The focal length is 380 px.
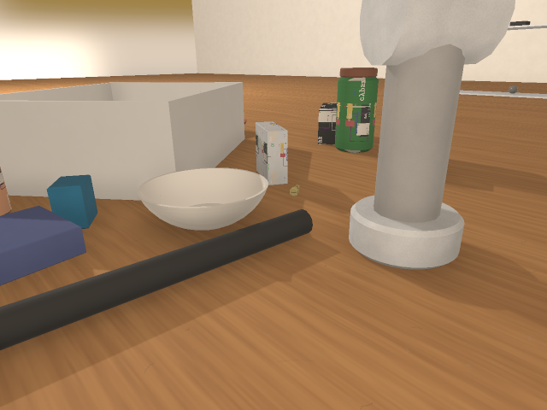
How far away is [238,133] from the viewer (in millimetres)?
767

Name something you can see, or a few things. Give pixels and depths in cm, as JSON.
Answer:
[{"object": "box", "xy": [272, 152], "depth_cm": 50.5}, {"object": "jar", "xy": [355, 109], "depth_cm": 66.6}, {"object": "bowl", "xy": [203, 194], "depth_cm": 45.2}, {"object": "block", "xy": [73, 199], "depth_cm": 37.8}]

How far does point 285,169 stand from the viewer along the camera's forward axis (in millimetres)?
518

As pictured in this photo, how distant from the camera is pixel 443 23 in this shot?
25.1 centimetres

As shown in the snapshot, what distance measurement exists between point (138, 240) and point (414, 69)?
28.3 centimetres

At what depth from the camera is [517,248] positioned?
0.34 metres

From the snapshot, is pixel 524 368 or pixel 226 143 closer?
pixel 524 368

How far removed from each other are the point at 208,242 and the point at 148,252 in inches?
2.92

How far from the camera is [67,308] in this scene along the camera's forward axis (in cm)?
23.6

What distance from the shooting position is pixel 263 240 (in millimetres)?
327

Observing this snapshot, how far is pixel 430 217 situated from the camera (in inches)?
12.33

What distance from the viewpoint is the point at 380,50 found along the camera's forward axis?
0.28 m

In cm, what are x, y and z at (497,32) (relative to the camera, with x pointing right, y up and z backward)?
(15.6, 12.0, -26.2)

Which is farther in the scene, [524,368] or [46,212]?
[46,212]

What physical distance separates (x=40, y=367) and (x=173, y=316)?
7.9cm

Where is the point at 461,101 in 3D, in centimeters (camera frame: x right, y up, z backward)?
(75.9, 42.0, -152.2)

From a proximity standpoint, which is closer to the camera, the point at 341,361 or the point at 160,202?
the point at 341,361

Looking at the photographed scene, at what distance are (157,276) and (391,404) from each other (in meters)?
0.17
